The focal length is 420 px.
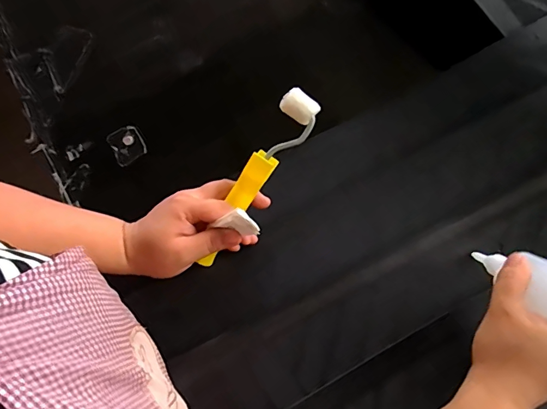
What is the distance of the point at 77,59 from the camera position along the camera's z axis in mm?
511

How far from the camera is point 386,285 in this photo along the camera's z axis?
1.467 ft

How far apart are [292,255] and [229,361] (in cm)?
12.9

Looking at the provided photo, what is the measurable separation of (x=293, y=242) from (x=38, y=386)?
299mm

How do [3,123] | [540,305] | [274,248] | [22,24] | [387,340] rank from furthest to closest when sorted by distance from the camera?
[3,123] → [22,24] → [274,248] → [387,340] → [540,305]

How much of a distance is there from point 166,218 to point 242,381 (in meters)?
0.180

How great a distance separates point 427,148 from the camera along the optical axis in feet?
1.526

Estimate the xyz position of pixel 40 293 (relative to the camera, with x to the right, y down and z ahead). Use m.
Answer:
(-0.138, 0.053, 0.247)

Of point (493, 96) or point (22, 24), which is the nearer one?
point (493, 96)

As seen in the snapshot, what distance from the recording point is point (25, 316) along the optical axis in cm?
23.1

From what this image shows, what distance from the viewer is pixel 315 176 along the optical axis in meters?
0.475

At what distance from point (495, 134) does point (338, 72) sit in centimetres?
29.7

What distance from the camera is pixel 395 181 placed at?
1.537ft

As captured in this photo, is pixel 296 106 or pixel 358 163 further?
pixel 358 163

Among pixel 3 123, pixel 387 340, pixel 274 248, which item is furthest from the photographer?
pixel 3 123

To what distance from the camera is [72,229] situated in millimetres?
384

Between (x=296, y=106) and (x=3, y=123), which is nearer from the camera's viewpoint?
(x=296, y=106)

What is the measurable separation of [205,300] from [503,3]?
473 mm

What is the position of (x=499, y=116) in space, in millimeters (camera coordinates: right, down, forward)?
(246, -96, 455)

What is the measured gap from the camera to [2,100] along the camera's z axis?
4.604ft

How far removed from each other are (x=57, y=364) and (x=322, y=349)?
264 mm

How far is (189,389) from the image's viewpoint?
16.30 inches

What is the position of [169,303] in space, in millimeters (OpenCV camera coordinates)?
(-114, 108, 455)
